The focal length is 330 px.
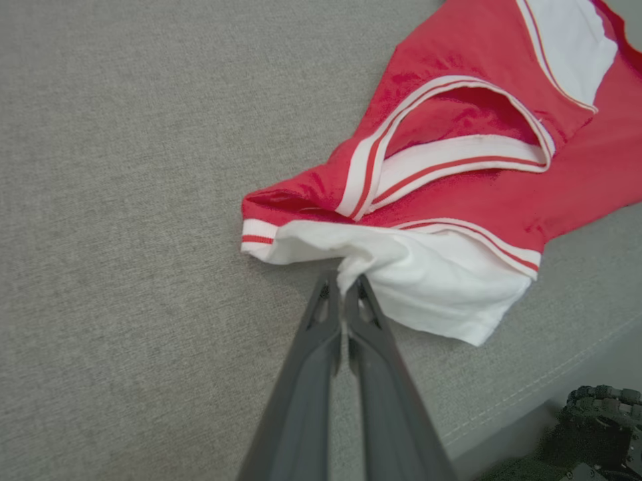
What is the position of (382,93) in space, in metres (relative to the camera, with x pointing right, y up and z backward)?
(0.039, 0.092, -0.205)

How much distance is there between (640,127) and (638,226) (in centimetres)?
7.8

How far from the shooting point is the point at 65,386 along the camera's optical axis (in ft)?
0.47

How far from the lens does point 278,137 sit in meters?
0.20

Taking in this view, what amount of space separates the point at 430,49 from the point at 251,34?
0.12 meters

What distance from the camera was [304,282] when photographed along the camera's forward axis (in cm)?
17.1

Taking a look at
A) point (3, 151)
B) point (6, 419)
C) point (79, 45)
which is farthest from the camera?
point (79, 45)

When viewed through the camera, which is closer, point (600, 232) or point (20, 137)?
point (20, 137)

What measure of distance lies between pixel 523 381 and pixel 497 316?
0.159 feet

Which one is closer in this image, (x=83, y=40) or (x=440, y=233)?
(x=440, y=233)

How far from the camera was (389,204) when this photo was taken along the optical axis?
0.591 ft

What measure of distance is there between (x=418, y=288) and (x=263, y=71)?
0.18m

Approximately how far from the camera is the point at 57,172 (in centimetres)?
17.5

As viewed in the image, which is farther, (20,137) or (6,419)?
(20,137)

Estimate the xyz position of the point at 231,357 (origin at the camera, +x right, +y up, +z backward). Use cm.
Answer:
(-4.2, -5.5, -15.5)

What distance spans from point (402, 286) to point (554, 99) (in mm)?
209

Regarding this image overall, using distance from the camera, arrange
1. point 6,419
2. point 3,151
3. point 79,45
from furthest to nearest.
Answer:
1. point 79,45
2. point 3,151
3. point 6,419

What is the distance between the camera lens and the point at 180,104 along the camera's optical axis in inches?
7.92

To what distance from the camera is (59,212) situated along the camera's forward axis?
6.58 inches

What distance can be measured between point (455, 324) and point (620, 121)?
234 mm

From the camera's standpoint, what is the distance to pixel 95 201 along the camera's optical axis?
0.17 m

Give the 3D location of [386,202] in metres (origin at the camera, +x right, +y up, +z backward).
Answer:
(0.036, 0.020, -0.175)

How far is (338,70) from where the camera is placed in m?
0.23
